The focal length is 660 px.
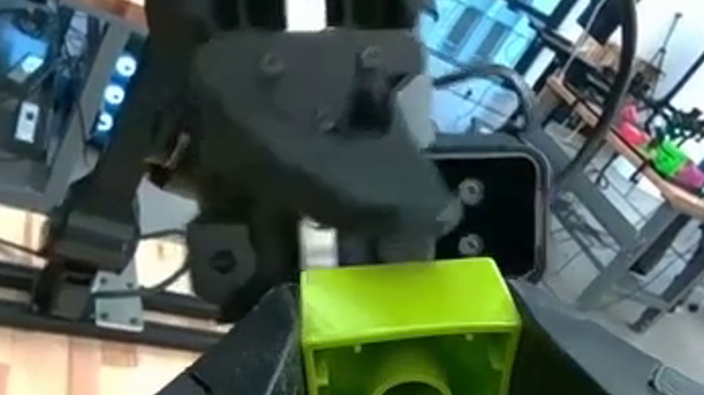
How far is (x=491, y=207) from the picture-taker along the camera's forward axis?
0.21m

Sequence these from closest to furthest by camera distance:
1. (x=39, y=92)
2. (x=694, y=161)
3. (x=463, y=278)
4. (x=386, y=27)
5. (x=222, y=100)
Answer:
1. (x=463, y=278)
2. (x=222, y=100)
3. (x=386, y=27)
4. (x=39, y=92)
5. (x=694, y=161)

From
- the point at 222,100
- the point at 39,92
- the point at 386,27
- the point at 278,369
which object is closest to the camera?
the point at 278,369

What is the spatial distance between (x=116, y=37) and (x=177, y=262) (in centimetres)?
88.9

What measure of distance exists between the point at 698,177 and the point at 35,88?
9.256ft

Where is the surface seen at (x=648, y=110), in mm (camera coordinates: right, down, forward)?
(1578, -464, 3520)

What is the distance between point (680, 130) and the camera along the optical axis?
3315 mm

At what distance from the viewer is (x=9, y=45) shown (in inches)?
88.86

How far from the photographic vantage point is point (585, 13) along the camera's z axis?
158.19 inches

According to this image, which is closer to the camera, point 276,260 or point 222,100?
point 222,100

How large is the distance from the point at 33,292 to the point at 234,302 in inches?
22.40

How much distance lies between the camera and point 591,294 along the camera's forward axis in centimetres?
330.5

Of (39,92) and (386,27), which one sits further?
(39,92)

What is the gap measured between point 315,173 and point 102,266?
0.56 m

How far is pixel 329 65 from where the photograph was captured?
0.15 meters

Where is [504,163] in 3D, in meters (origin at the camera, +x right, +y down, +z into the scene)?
(0.047, -0.011, 0.205)

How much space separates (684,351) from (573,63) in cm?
170.4

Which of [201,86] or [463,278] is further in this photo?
[201,86]

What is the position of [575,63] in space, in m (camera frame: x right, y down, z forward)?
(1.281, -0.768, 3.803)

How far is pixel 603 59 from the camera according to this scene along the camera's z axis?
12.575 ft

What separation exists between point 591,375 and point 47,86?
2.31m

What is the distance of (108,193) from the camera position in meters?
0.59

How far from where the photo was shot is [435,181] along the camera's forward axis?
0.12 meters
